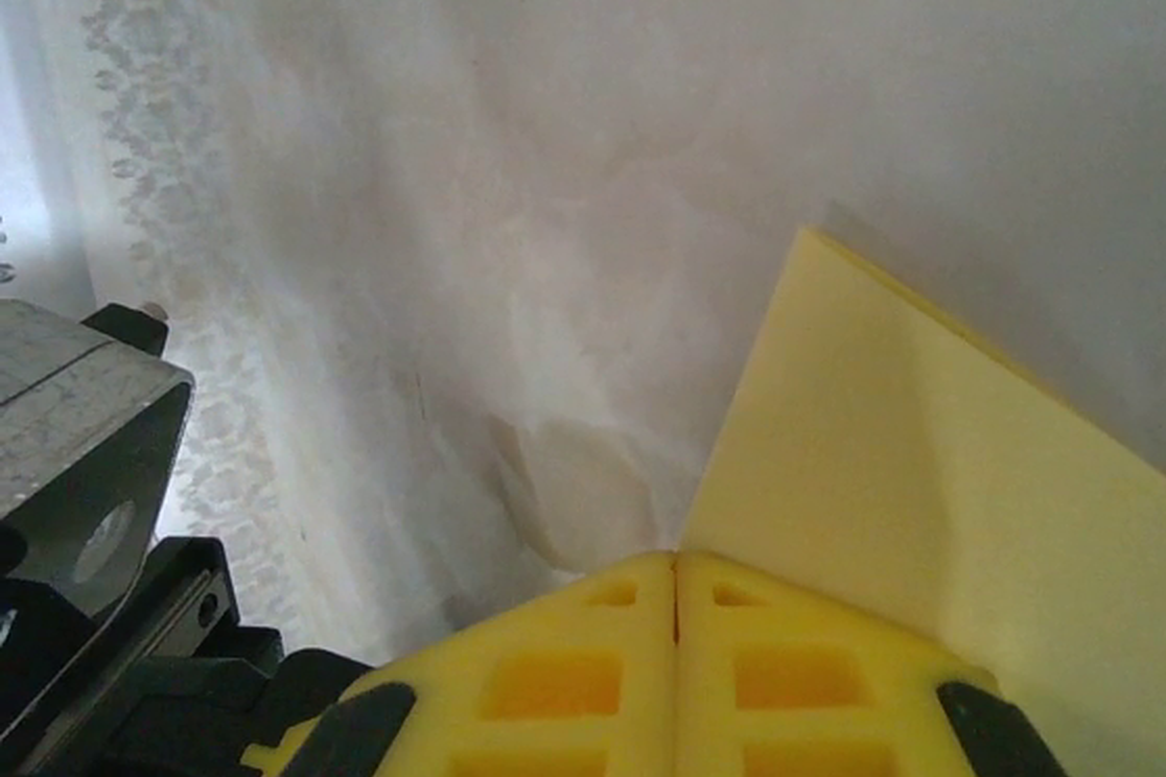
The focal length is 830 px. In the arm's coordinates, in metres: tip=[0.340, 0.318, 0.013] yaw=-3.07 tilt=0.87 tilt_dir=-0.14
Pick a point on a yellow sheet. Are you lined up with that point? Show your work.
Yellow sheet: at (893, 471)
Spot straight below the gripper: (699, 583)
Offset right in the image ≈ 0.026 m
Offset up in the image ≈ 0.026 m
Image right, in the arm's axes = (cos(yaw), sin(yaw)) = (cos(-3.07), sin(-3.07)) = (-0.997, -0.072)
Image up, in the arm's axes = (-sin(yaw), cos(yaw)) = (0.072, -0.997)
Move = offset right × image right + offset up × image up = 0.026 × (-0.997, -0.072) + 0.026 × (0.072, -0.997) = (-0.024, -0.028) m
Goal = tip + move = (0.340, 0.318) + (-0.024, -0.028) = (0.316, 0.290) m
Length of the move = √((-0.024)² + (-0.028)²) = 0.037 m
Lined up (within 0.02 m)? 0.037 ≥ 0.02, so no
